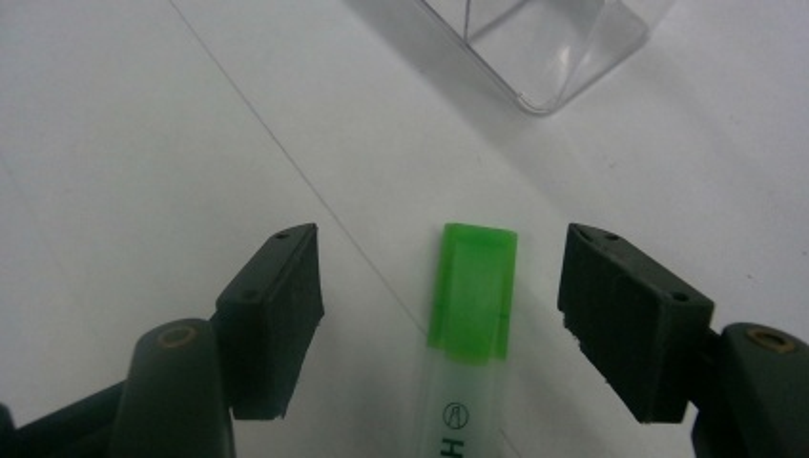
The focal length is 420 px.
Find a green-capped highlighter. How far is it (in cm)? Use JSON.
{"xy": [468, 340], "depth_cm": 12.1}
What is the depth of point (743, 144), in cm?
14.4
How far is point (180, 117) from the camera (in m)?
0.164
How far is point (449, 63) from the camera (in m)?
0.160
